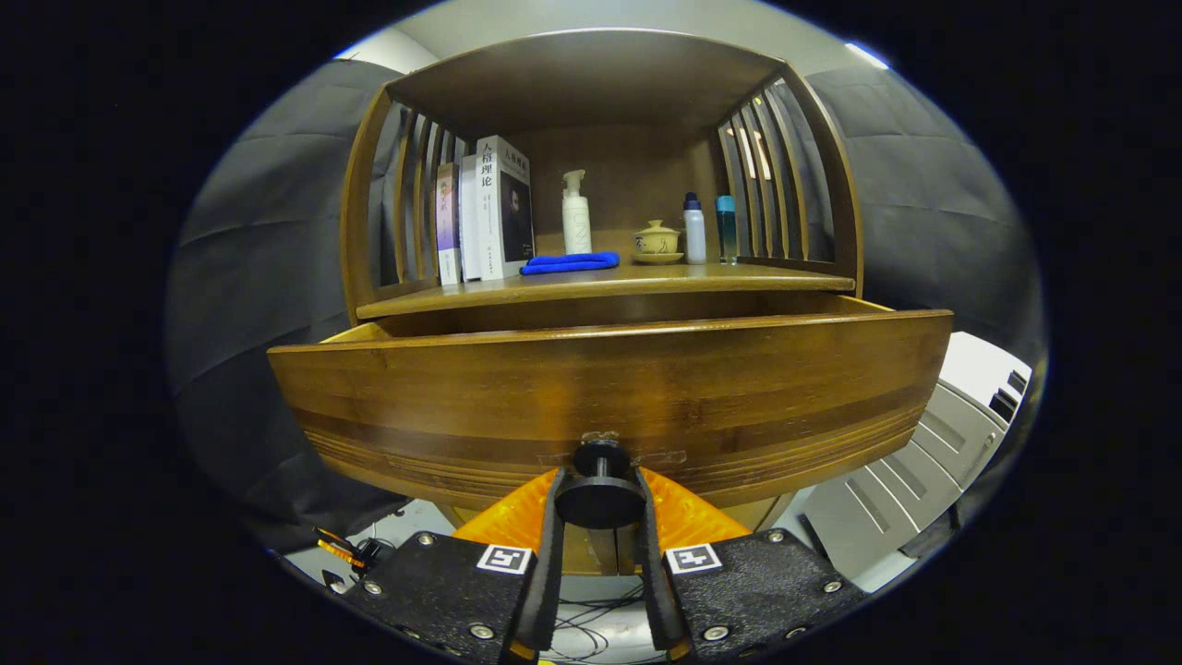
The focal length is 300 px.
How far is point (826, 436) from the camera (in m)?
0.131
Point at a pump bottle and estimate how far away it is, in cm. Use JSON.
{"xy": [576, 214], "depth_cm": 43.1}
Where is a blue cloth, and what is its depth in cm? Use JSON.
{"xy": [571, 264], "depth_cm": 40.5}
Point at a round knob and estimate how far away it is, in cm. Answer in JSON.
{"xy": [599, 497], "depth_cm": 9.9}
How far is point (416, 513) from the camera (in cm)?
79.8
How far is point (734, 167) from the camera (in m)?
0.438
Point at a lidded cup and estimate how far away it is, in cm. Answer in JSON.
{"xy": [657, 242], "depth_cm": 43.1}
